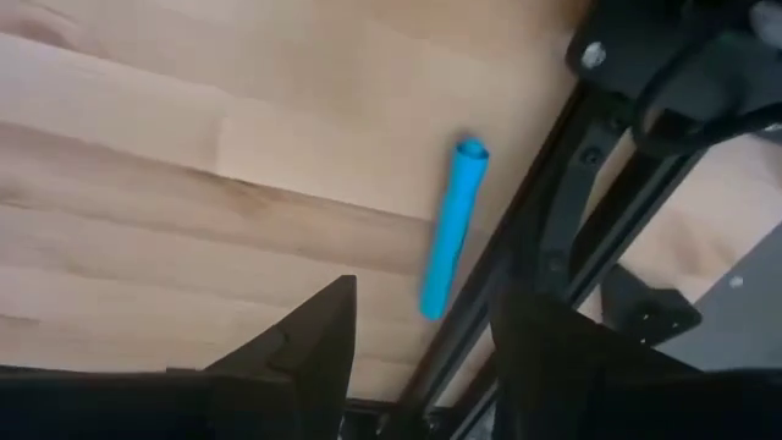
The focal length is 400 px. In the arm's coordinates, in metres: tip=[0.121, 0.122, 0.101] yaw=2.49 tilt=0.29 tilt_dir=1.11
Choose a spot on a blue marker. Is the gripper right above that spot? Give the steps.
Blue marker: pixel (446, 229)
Going straight down, the gripper lands at: (395, 123)
Error right in the image ≈ 0.028 m
Error up in the image ≈ -0.059 m
Image right, in the arm's axes = (cos(yaw), sin(yaw)) = (cos(2.49), sin(2.49)) = (-0.795, 0.606)
Image up, in the arm's axes = (-sin(yaw), cos(yaw)) = (-0.606, -0.795)
Move = error right × image right + error up × image up = 0.028 × (-0.795, 0.606) + (-0.059) × (-0.606, -0.795) = (0.013, 0.064) m
Goal = tip + move = (0.121, 0.122) + (0.013, 0.064) = (0.134, 0.186) m
Length of the move = √(0.013² + 0.064²) = 0.065 m
Lined up (within 0.02 m)? 0.065 ≥ 0.02, so no
